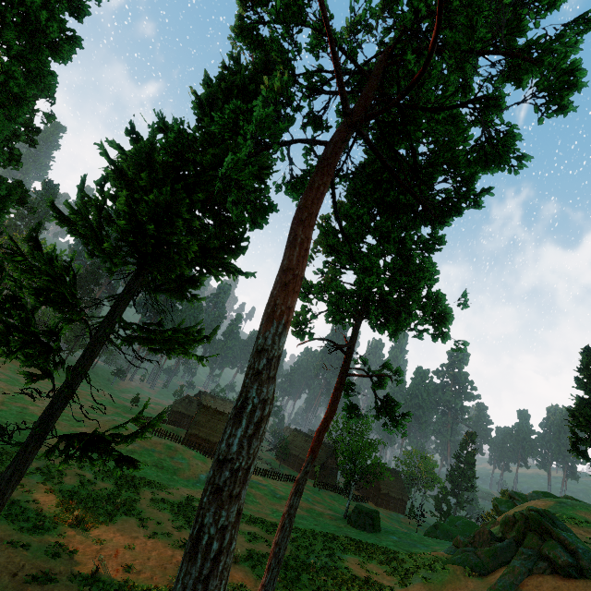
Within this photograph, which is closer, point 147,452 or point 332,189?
point 332,189

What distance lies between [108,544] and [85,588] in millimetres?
4936

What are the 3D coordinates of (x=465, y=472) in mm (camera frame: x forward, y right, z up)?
(76062, 43855, -45519)

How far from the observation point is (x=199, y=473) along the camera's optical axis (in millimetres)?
37719

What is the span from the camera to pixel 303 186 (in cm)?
1371

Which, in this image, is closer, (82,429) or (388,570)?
(388,570)

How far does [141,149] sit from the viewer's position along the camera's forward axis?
48.9 feet

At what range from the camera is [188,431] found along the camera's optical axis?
55.2 m

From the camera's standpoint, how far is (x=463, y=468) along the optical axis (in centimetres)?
7500

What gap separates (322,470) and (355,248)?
210 feet

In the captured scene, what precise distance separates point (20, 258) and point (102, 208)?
13.9ft

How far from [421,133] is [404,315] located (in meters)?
9.71

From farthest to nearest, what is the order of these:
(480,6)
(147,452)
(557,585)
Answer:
(147,452), (557,585), (480,6)

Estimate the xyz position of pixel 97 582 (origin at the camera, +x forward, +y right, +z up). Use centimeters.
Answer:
(1448, -970, -1405)

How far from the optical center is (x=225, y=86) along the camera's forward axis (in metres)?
16.7

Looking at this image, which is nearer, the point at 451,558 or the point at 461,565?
the point at 461,565

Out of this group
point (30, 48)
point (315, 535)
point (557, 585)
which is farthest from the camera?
point (315, 535)

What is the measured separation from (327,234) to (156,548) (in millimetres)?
23318

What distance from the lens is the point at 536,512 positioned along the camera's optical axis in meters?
21.8

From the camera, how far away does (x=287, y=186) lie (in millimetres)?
14500

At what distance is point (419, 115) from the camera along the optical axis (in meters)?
14.6

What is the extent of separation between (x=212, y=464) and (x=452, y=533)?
49472 millimetres

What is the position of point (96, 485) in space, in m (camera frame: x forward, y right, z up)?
(25.48, -17.16, -16.37)
